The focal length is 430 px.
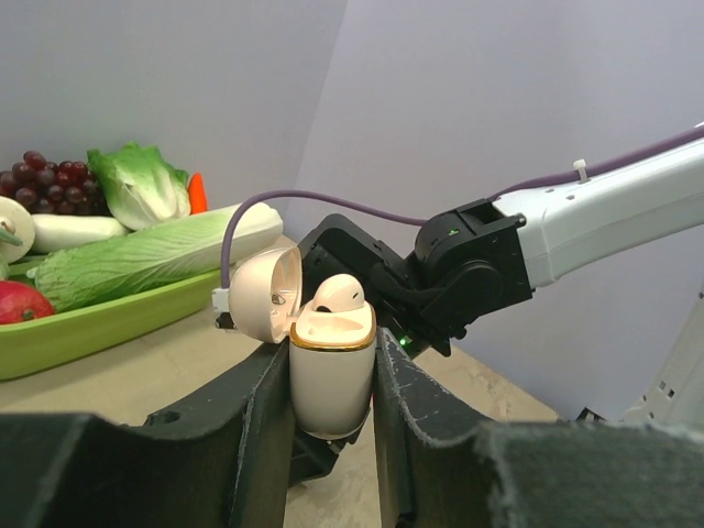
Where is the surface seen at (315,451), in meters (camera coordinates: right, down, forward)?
(-0.035, 0.147, 0.341)

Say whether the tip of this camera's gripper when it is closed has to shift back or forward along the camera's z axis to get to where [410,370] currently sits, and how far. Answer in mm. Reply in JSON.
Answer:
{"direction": "back", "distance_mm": 47}

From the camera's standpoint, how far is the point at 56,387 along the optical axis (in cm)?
41.0

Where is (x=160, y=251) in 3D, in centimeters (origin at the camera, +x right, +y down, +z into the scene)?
(-22.6, -1.8, 48.4)

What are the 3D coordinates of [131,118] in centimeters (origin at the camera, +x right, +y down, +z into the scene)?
(-33.9, -22.3, 63.3)

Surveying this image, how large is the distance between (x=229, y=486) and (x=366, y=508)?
0.407 meters

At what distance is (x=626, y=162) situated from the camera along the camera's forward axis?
11.33 inches

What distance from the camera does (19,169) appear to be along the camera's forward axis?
0.504 m

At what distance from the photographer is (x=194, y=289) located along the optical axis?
531mm

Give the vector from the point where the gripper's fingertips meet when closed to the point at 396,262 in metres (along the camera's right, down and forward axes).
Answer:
(0.035, -0.028, 0.162)

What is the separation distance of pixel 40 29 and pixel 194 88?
8.49 inches

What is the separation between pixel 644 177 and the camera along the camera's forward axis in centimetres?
26.8

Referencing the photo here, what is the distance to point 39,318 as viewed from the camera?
39.1cm

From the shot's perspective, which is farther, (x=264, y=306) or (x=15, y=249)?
(x=15, y=249)

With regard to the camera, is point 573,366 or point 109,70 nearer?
point 109,70

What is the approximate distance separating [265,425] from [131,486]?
44 mm

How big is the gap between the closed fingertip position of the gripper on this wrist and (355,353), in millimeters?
45

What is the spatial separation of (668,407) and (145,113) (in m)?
0.745

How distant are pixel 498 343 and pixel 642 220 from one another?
0.534 meters

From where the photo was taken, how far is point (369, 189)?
88.7 cm

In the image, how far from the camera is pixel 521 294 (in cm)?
28.6

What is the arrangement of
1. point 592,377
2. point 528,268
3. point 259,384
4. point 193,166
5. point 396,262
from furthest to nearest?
point 193,166, point 592,377, point 396,262, point 528,268, point 259,384

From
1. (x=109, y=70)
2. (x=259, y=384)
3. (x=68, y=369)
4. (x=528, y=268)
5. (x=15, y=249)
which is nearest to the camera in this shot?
(x=259, y=384)

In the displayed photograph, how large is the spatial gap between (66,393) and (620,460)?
0.494 m

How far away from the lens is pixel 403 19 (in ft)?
2.606

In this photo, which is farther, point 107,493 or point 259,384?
point 259,384

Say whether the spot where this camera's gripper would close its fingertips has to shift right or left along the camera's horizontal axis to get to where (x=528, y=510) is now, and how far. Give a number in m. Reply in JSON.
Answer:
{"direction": "right", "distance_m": 0.020}
